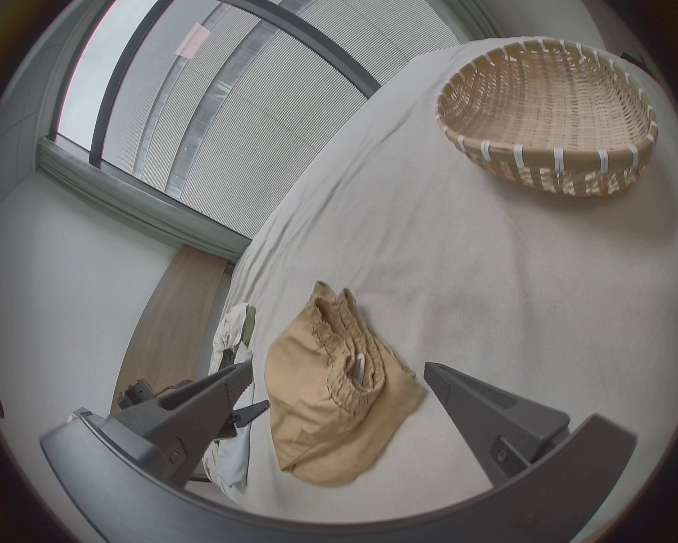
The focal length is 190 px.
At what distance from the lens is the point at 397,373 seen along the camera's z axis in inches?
6.40

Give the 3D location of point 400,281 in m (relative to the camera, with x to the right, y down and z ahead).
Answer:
(0.075, 0.012, 0.222)

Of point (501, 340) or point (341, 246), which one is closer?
point (501, 340)

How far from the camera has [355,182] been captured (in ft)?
1.395

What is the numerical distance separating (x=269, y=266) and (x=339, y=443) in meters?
0.590

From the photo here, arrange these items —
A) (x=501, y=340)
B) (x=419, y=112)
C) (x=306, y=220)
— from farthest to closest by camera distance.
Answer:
(x=306, y=220) → (x=419, y=112) → (x=501, y=340)

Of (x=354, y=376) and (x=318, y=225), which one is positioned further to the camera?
(x=318, y=225)

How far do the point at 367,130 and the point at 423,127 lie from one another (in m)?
0.298

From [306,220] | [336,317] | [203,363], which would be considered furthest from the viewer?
[203,363]

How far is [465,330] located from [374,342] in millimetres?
100

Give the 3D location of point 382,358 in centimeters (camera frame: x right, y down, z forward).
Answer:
(4.7, 9.4, 18.9)

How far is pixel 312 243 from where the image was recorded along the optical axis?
0.458 meters

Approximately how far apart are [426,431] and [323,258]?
1.100 ft

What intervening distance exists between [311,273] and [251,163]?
108.6 cm

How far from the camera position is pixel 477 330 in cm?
13.4

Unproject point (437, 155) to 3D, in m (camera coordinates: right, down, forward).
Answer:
(0.160, -0.187, 0.250)

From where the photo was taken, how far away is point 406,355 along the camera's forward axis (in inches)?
6.96

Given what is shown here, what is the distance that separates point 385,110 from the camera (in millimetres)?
507

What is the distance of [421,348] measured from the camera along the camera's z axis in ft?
0.554

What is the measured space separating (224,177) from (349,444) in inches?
57.52

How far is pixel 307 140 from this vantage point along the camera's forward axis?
1.022m

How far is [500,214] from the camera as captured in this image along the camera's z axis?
14.9cm

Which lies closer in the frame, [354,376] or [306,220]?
[354,376]
